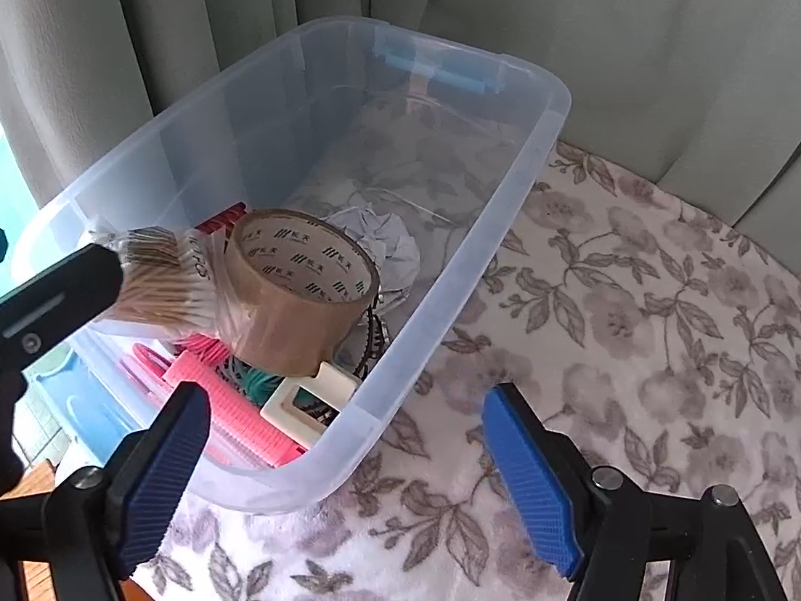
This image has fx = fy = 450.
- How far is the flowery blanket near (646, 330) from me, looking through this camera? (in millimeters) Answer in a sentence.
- In camera coordinates, the flowery blanket has a depth of 309 millimeters.
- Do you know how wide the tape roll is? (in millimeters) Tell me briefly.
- For the tape roll, the width is 77 millimeters.
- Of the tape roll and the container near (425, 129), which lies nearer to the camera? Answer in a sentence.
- Weighing the tape roll against the container near (425, 129) for camera distance, the nearer is the tape roll.
